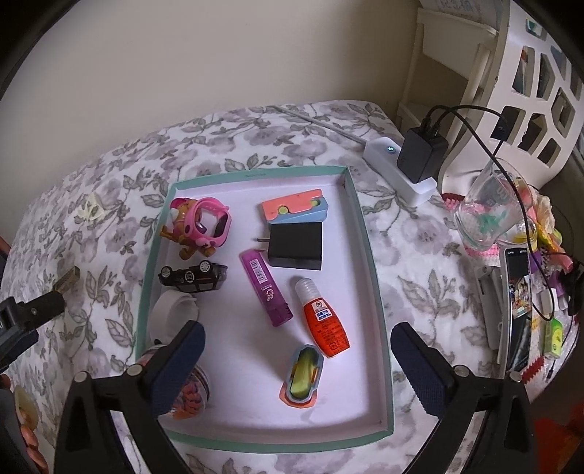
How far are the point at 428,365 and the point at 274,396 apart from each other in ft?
0.495

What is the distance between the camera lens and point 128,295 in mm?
218

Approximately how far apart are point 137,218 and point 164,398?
0.985 ft

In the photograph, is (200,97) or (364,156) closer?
(364,156)

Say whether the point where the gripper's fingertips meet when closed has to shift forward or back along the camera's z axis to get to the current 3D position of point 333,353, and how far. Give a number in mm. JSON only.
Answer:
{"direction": "forward", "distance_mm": 42}

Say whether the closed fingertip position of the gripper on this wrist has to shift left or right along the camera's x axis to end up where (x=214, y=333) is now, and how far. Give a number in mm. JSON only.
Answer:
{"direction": "left", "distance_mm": 80}

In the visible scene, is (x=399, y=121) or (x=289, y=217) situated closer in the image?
(x=289, y=217)

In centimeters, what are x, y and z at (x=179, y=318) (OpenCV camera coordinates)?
(-10.4, 5.5, 17.6)

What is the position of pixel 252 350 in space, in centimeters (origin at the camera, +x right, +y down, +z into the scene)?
(-4.0, 8.6, 19.1)

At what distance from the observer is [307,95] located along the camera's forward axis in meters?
0.401

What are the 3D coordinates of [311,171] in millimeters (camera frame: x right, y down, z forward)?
(18, -105, 262)

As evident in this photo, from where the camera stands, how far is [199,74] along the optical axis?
1.040 ft

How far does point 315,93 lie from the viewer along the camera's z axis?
1.309 feet

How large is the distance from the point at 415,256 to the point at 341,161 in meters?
0.171

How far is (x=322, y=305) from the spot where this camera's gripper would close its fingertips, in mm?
64

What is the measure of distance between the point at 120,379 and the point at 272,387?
14.8cm

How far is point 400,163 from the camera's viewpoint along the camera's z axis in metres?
0.250

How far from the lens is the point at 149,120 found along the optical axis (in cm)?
36.7

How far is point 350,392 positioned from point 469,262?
0.710ft

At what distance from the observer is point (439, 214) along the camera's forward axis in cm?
26.0

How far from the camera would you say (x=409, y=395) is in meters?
0.165

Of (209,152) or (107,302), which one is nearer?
(107,302)

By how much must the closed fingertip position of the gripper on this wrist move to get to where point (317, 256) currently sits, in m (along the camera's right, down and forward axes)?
(0.017, -0.037, 0.071)

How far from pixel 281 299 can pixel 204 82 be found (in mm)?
460

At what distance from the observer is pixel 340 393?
0.172 m

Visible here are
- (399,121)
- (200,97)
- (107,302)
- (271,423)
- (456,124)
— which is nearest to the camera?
(271,423)

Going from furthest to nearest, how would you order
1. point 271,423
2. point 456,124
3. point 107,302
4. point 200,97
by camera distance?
point 200,97
point 456,124
point 107,302
point 271,423
